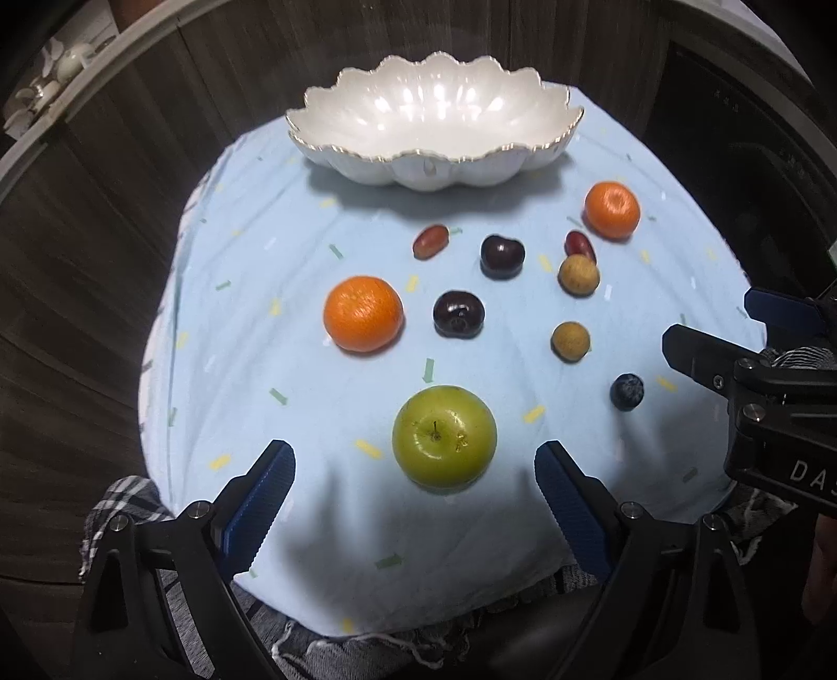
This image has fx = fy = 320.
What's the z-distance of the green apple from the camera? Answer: Approx. 13.1cm.
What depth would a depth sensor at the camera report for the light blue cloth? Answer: Approx. 18.7cm.
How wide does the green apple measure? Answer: Approx. 4.7cm.
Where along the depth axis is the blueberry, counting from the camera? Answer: Approx. 15.7cm.
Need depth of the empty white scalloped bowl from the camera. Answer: Approx. 30.9cm.
